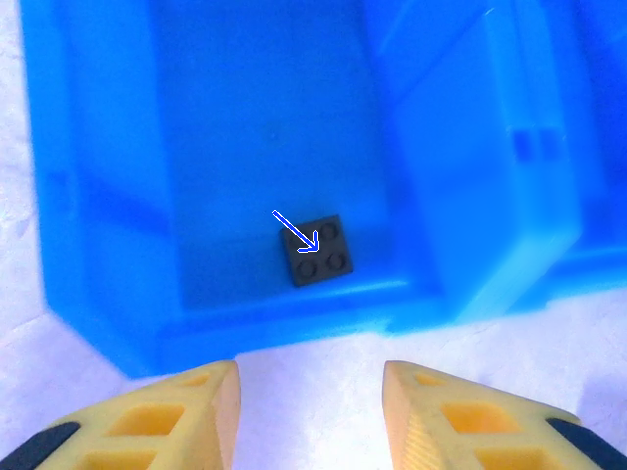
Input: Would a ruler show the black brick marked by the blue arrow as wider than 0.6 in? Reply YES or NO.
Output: YES
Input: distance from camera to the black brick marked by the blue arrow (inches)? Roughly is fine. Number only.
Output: 8
